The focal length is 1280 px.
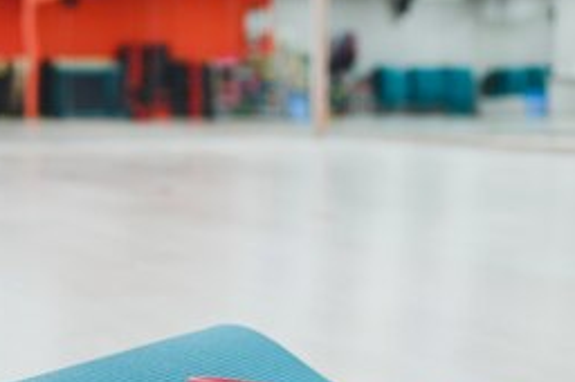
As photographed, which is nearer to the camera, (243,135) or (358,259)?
(358,259)

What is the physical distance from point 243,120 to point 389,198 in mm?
9683

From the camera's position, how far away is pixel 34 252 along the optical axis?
416 centimetres

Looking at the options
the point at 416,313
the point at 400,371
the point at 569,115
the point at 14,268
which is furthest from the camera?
the point at 569,115

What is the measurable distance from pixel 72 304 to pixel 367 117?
12.7 metres

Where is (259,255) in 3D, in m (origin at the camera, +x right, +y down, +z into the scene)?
(-0.09, 0.21, 4.12)

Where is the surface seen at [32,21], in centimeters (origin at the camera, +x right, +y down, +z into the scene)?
(-316, -210, 1588)

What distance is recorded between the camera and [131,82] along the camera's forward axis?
16677 mm

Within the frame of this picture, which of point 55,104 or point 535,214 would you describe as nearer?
point 535,214

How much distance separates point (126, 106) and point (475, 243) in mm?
12647

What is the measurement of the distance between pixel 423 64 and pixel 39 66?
190 inches

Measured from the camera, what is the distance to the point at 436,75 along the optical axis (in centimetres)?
1529

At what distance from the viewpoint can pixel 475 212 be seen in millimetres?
5668

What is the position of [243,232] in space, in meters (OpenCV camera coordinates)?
(-0.16, 0.16, 4.78)

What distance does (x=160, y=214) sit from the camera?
217 inches

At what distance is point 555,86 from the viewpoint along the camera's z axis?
43.2 feet

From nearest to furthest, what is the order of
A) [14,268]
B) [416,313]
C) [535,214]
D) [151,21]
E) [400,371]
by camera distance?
[400,371]
[416,313]
[14,268]
[535,214]
[151,21]

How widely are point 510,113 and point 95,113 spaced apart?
5600 mm

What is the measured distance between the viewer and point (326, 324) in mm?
2901

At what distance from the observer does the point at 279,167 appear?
8.79 meters

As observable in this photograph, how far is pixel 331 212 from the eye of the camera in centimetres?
558

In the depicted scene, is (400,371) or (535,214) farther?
(535,214)

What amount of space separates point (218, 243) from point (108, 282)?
0.93 m
